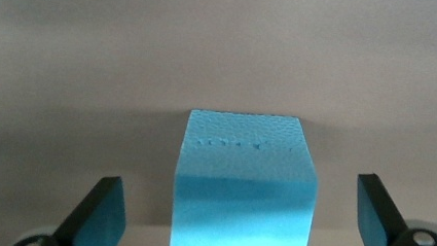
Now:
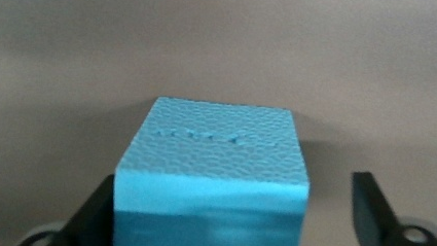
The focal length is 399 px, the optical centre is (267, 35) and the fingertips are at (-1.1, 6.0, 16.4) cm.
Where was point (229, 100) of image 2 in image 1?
[247, 108]
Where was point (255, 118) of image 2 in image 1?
[271, 127]
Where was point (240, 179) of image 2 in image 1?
[266, 178]
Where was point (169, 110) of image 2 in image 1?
[202, 122]
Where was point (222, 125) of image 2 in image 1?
[246, 133]
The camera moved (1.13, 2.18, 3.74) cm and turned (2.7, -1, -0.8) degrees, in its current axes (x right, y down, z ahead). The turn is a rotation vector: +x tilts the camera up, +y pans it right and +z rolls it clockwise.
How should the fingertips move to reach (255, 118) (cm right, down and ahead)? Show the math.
Same point in image 1: (271, 127)
Lens distortion: small
Corrected for the turn = (271, 127) rotated by (-2.7, 1, 0.8) degrees = (277, 147)
Shift in y = 147 − 118 = 29 px
Pixels from centre = 147 − 35 = 112 px
Depth = (focal length × move down − pixels from centre × move ahead) ÷ shift = (399 × 2.18 − 112 × 3.74) ÷ 29 = (869.82 − 418.88) ÷ 29 = 450.94 ÷ 29 = 15.5 cm
Right of the camera = (x − centre x) × depth ÷ focal length = (255 − 267) × 15.5 ÷ 399 = -0.5 cm
Down from the camera = (y − centre y) × depth ÷ focal length = (118 − 35) × 15.5 ÷ 399 = 3.2 cm
Offset = (right, down, depth) − fingertips = (-0.5, 3.2, 15.5) − (-1.1, 6.0, 16.4) = (0.6, -2.8, -0.9) cm
If I closed now, would that point be between the fingertips? no
